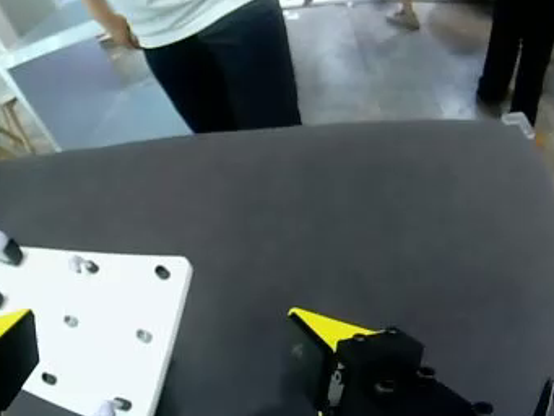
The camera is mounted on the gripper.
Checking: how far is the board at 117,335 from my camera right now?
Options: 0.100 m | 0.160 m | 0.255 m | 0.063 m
0.255 m

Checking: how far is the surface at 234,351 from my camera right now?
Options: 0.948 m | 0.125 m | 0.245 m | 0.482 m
0.245 m

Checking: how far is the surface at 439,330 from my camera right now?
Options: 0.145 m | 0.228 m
0.228 m

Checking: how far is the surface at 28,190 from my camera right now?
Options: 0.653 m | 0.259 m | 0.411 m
0.411 m

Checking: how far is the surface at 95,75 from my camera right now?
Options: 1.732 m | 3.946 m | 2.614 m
1.732 m

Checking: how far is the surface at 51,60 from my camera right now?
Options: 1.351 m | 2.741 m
1.351 m

